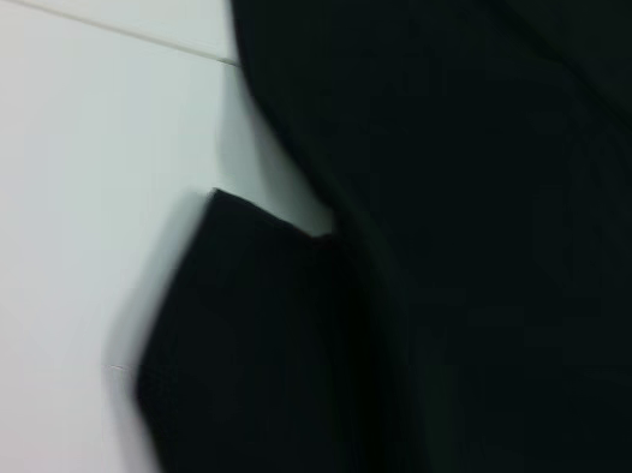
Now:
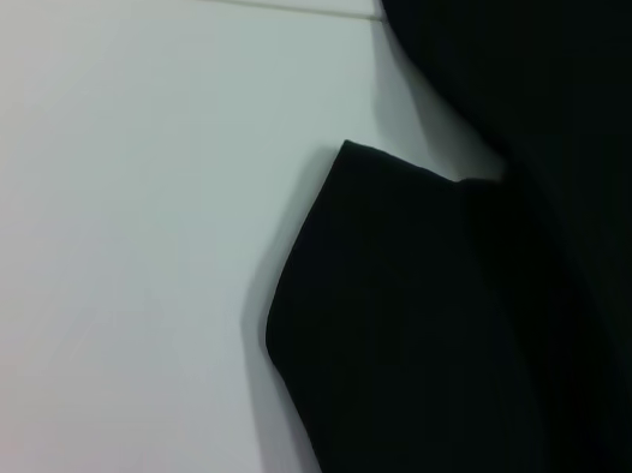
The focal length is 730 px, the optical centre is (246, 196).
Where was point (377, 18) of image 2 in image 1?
[231, 62]
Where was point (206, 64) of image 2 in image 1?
[51, 80]
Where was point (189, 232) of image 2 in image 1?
[6, 252]
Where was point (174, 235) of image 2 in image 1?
out of view
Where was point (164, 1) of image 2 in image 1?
[15, 9]
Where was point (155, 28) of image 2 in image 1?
[1, 35]
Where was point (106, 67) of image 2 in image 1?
out of view
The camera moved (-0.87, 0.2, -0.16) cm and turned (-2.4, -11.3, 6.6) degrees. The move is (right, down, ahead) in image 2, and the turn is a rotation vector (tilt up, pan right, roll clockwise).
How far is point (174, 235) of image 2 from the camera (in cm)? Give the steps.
Same point in image 1: out of view, so can't triangulate
Depth by eye ~ 27.4 cm
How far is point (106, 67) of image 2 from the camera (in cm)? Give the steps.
Same point in image 1: out of view, so can't triangulate
Depth by eye ~ 31.6 cm
